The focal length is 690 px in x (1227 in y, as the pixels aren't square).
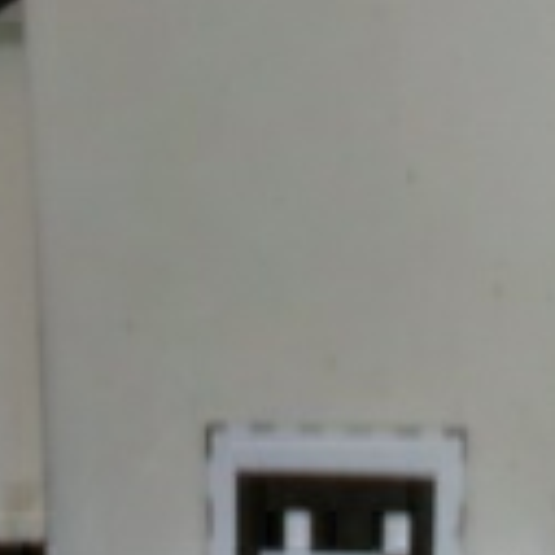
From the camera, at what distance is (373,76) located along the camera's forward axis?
0.066 meters

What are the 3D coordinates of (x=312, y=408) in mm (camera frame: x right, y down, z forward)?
(4, 7, 70)

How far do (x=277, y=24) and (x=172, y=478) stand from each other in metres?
0.028

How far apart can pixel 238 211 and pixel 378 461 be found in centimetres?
2.0

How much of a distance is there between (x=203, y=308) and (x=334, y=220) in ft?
0.046

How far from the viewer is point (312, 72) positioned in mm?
66

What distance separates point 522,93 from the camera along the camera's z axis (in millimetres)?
66

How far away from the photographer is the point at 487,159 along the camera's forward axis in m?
0.067

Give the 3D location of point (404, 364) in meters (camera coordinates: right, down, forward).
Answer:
(0.013, 0.005, 0.070)

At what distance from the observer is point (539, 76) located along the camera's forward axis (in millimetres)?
65

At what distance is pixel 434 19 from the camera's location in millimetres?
65

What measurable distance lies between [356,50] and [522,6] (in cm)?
1.6

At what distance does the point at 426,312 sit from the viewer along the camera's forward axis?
2.71 inches

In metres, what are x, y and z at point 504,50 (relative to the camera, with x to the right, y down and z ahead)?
(0.022, -0.012, 0.065)

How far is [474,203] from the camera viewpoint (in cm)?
6.7

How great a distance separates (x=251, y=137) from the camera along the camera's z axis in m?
0.066
